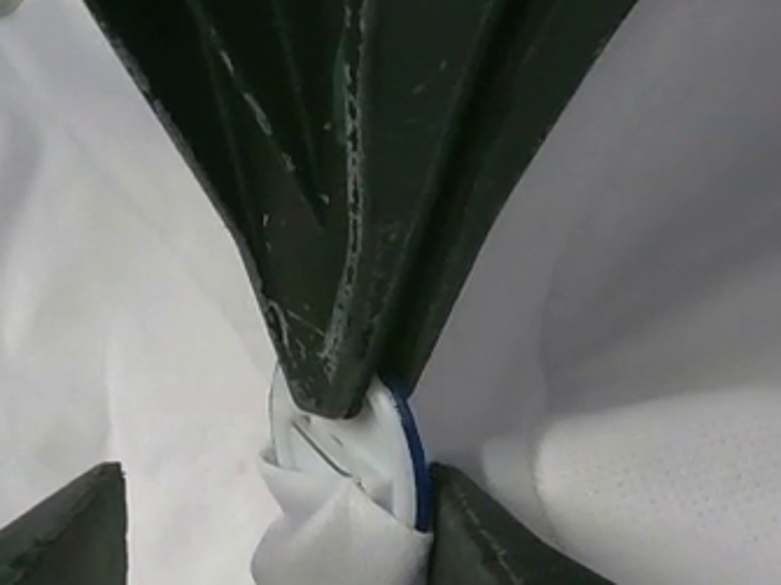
Measured against the brooch at [411, 448] and the garment at [754, 283], the gripper tips sit closer to the brooch.
